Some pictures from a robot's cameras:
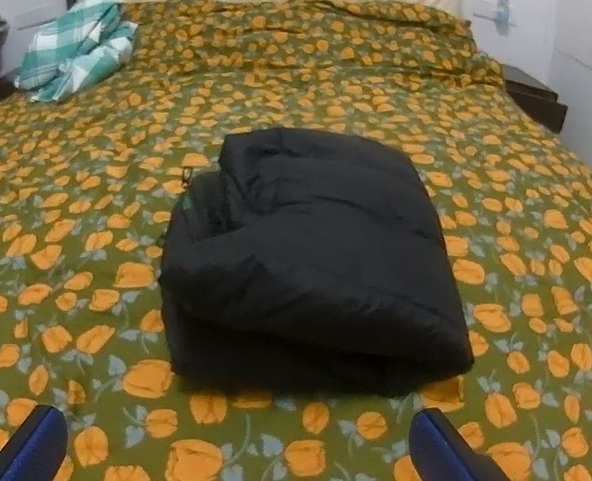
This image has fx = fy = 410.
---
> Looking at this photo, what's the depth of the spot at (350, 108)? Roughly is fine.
937 mm.
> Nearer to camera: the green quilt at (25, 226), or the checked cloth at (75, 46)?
The green quilt.
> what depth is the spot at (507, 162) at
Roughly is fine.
727 mm.
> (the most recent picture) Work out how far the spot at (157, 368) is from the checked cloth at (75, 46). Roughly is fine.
1294 mm.
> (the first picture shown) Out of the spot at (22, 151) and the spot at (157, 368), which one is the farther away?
The spot at (22, 151).
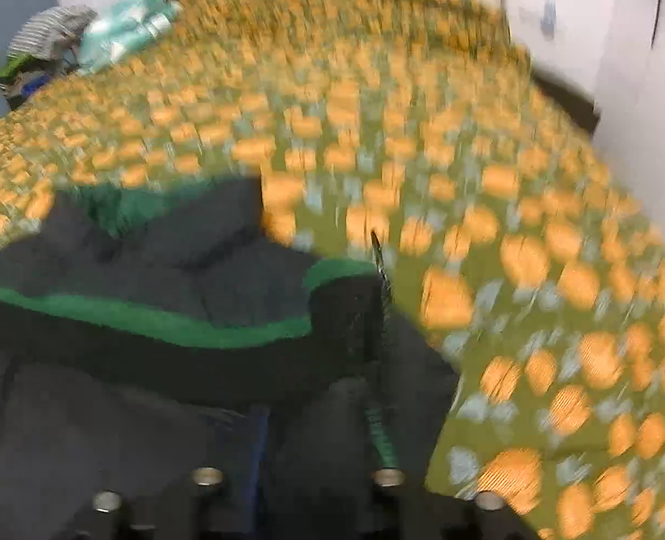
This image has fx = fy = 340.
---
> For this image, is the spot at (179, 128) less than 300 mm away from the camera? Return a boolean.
False
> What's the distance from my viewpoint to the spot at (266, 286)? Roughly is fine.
223 mm.
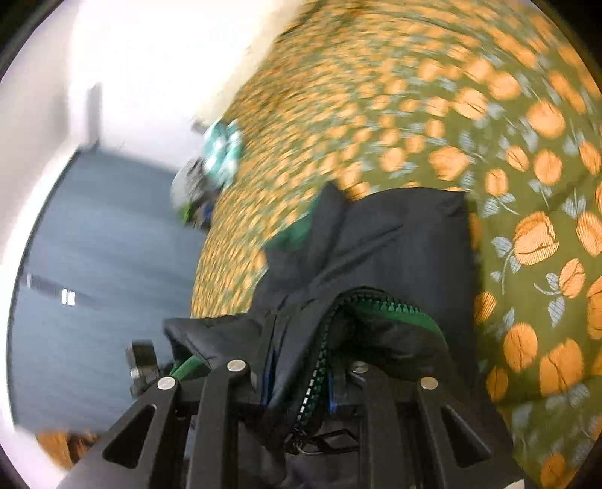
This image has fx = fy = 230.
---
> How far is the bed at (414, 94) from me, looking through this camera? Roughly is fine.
272 mm.
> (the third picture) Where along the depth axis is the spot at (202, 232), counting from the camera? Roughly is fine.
2107 mm.
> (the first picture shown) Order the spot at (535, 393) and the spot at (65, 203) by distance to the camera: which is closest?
The spot at (535, 393).
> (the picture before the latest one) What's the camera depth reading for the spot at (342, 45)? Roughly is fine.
772 mm.
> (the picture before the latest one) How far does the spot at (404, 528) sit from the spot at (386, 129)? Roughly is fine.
422 mm.
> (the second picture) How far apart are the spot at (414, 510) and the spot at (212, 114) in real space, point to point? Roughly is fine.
510 mm.
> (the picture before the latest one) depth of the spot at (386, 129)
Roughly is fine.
403 mm.
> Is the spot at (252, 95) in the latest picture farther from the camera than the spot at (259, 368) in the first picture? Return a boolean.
True
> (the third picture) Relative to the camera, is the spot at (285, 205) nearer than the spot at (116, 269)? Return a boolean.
True
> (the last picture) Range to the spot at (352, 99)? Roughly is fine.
435 mm.
